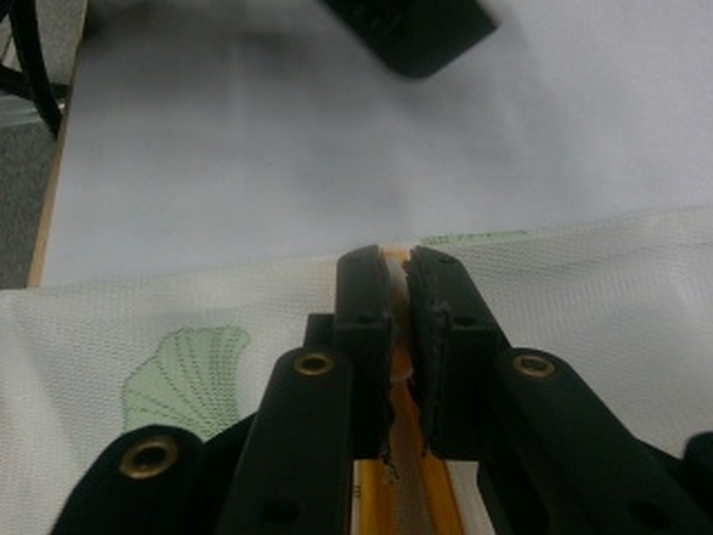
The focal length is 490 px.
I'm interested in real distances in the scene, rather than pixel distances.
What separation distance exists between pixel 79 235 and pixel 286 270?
0.074 metres

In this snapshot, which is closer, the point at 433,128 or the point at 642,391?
the point at 642,391

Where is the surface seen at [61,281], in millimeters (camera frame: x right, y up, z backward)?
(-86, -4, -139)

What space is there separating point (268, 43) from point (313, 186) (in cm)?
7.1

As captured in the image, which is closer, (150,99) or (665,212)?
(665,212)

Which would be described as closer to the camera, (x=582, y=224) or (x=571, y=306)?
(x=571, y=306)

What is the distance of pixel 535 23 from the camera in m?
0.177

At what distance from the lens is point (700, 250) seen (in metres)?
0.132

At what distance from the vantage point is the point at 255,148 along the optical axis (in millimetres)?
159

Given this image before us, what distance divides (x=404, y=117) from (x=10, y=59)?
54.18 inches

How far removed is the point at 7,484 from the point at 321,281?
0.295ft

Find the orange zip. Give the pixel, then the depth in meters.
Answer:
(399, 469), 0.092 meters

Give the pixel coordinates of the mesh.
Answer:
(633, 302)

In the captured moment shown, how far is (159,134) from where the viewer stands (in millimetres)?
165

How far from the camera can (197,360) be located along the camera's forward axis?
0.125 m

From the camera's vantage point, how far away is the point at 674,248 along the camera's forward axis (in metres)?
0.132

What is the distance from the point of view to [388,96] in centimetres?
16.6

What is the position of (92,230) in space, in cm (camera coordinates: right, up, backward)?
(-8.2, 1.1, -14.8)

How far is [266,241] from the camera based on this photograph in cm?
14.1
